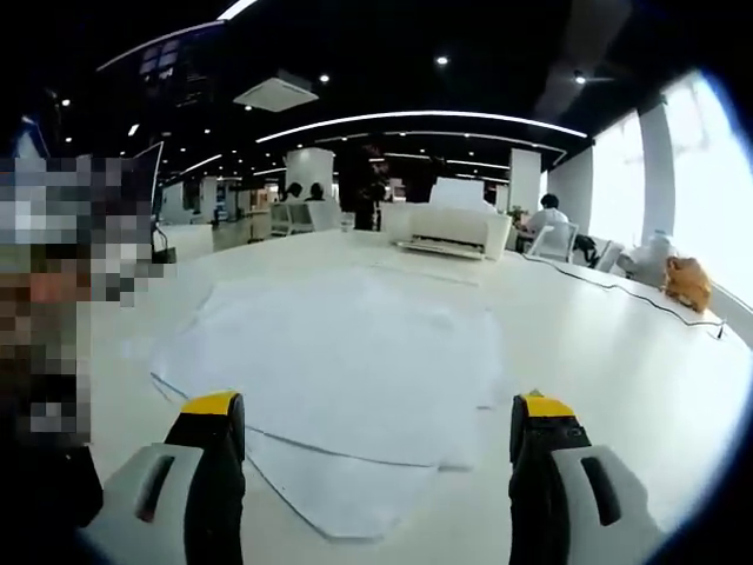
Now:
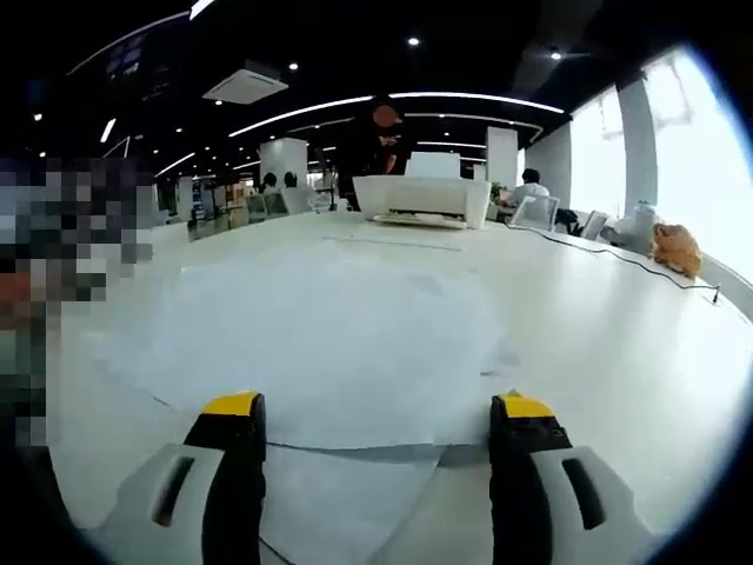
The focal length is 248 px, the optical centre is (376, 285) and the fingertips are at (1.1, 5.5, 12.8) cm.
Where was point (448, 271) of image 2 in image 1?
[464, 304]
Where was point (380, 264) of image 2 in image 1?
[399, 293]
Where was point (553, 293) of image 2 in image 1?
[562, 329]
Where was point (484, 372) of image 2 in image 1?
[481, 406]
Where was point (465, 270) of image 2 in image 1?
[480, 303]
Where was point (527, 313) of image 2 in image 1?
[533, 350]
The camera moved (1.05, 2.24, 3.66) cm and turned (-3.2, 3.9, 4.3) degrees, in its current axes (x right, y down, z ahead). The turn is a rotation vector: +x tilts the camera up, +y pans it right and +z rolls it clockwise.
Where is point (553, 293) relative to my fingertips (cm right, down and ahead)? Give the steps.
In image 1: (562, 329)
Lens distortion: too large to triangulate
Depth by eye ≈ 24.7 cm
Right of the camera ≈ 21.6 cm
Down from the camera ≈ 1.0 cm
From the fingertips = (right, down, depth) - fingertips = (21.6, 1.0, 24.7) - (1.1, 5.5, 12.8) = (20.5, -4.5, 11.9) cm
Would closing now pinch that exact spot? no
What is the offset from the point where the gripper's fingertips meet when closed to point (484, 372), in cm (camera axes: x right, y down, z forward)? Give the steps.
In image 1: (481, 406)
Lens distortion: too large to triangulate
Depth by eye ≈ 13.6 cm
Right of the camera ≈ 6.6 cm
Down from the camera ≈ 5.4 cm
From the fingertips = (right, down, depth) - fingertips = (6.6, 5.4, 13.6) - (1.1, 5.5, 12.8) = (5.5, -0.1, 0.8) cm
Would closing now pinch that exact spot? no
